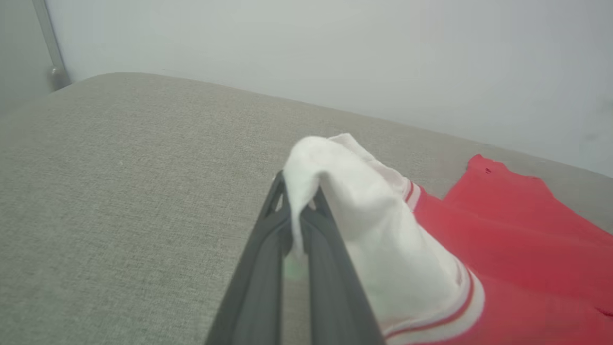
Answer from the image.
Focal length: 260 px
(1) depth from camera for the surface at (226, 257)
Answer in cm. Round it. Digits only.
Solution: 20
(2) depth from camera for the surface at (218, 170)
Answer in cm. Round it. Digits only.
Solution: 27
(3) depth from camera for the surface at (50, 202)
Answer in cm. Round it. Digits only.
Solution: 21
(4) depth from camera for the surface at (533, 123)
Answer in cm. Round it. Digits only.
Solution: 65
(5) depth from camera for the surface at (569, 93)
Answer in cm. Round it. Digits only.
Solution: 59
(6) depth from camera for the surface at (218, 163)
Answer in cm. Round it. Digits only.
Solution: 27
